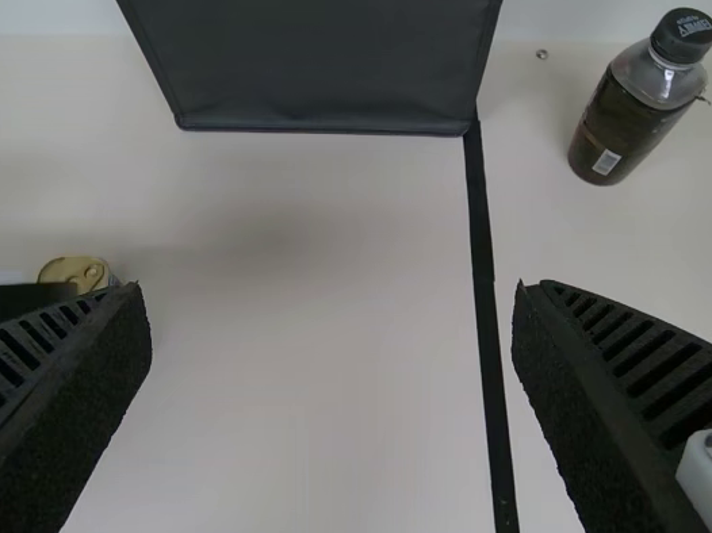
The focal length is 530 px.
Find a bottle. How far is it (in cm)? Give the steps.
Location: (655, 80)
Endpoints: (575, 171), (708, 17)
Size in pixels = sqrt((708 - 575)^2 + (171 - 17)^2) = 203 px
Actual size: about 16.4 cm
Depth = focal length * actual size / size in pixels = 530 * 16.4 / 203 = 42.8 cm
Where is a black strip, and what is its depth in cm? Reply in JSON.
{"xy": [474, 168], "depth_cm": 52.1}
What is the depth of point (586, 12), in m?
0.56
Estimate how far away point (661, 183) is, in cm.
51.5
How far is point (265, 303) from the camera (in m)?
0.46
